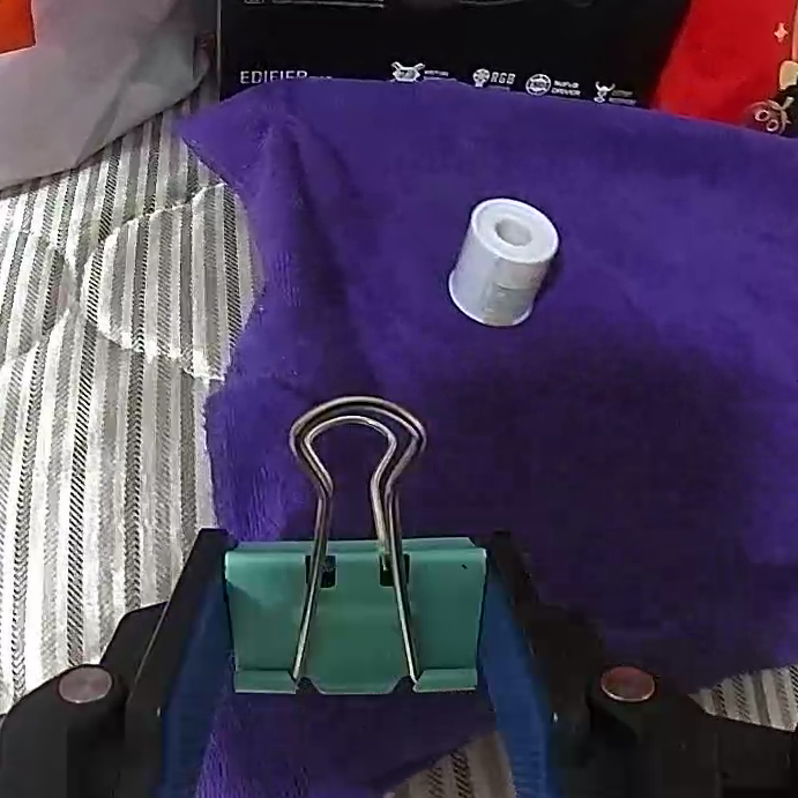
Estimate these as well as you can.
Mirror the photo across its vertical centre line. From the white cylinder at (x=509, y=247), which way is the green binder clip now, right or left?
Right.
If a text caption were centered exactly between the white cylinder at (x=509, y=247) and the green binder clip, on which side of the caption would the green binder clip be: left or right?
Left.
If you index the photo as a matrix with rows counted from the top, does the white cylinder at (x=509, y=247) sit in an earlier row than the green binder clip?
Yes.
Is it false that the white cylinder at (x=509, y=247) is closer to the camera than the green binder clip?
Yes.
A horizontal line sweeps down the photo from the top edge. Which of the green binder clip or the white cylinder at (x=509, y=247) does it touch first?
The white cylinder.
